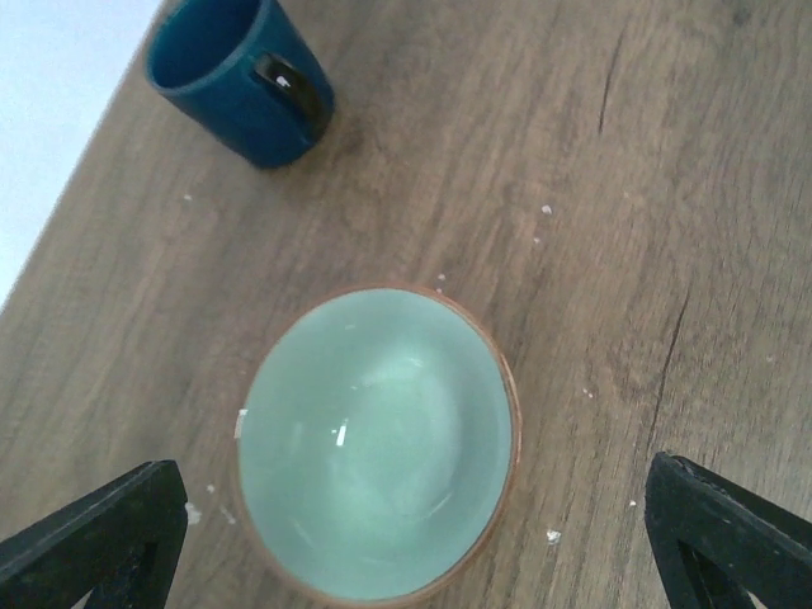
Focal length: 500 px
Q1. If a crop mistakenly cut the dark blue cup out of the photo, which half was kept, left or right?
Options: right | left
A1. right

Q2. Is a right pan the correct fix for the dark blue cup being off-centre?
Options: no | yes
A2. no

